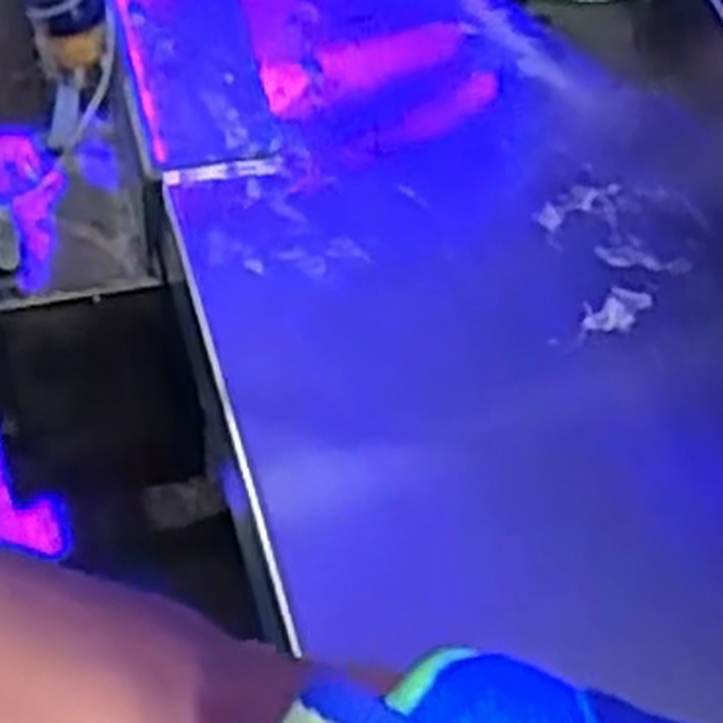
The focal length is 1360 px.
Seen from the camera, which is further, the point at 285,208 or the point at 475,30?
the point at 475,30

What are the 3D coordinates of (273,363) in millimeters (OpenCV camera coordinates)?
(-31, 0, 483)

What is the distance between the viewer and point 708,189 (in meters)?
0.48

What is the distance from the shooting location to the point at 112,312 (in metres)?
0.52

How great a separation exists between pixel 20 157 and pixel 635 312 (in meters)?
0.25

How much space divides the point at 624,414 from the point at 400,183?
11.0 cm

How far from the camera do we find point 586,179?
47.9 centimetres

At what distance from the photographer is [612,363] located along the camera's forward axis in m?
0.46

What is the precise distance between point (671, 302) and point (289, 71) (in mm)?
159

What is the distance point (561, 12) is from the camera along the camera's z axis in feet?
1.73

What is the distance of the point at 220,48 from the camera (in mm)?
493

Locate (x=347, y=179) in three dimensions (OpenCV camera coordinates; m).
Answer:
(-0.005, -0.064, 0.473)

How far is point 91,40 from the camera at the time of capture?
48.4cm

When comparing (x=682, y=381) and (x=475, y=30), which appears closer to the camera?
(x=682, y=381)

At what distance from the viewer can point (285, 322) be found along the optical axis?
471 mm

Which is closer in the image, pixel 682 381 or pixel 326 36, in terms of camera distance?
pixel 682 381

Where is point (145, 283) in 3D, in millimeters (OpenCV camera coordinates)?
(-80, -30, 514)

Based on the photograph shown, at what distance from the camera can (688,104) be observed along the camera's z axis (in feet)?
1.65

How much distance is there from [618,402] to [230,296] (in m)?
0.14

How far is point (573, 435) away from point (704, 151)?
11.6 cm
